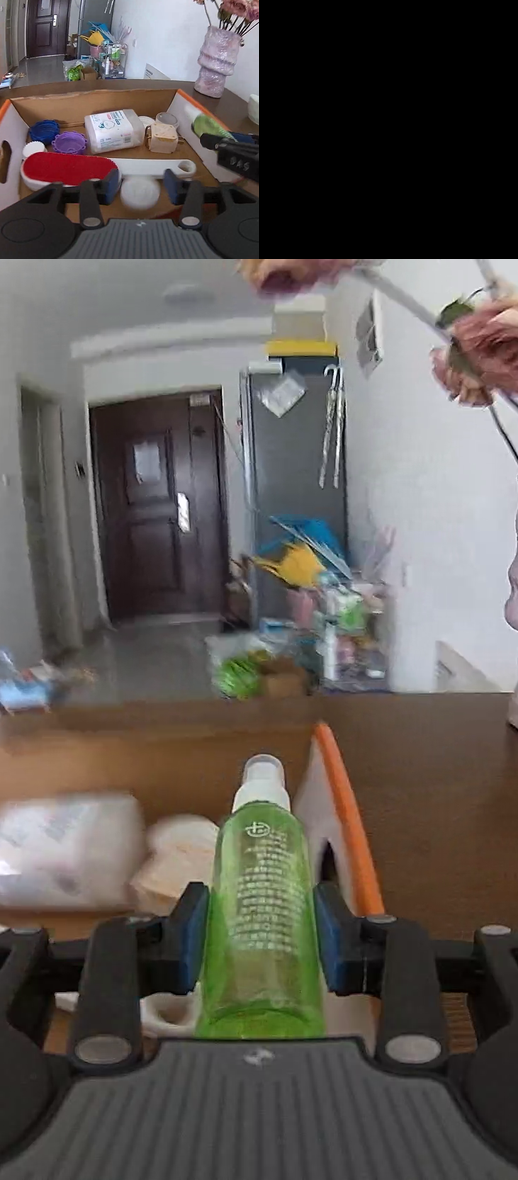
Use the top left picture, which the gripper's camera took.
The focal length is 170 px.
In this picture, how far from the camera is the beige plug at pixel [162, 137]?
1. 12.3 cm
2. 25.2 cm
2

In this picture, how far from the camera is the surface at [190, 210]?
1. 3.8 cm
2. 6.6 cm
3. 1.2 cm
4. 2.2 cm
2

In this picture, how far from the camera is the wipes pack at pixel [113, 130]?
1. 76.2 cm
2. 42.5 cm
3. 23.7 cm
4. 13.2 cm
3

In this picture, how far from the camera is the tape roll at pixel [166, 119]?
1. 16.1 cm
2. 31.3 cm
2

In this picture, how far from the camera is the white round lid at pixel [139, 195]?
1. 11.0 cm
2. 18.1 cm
2

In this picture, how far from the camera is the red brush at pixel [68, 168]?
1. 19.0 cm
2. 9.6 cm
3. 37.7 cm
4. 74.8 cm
1

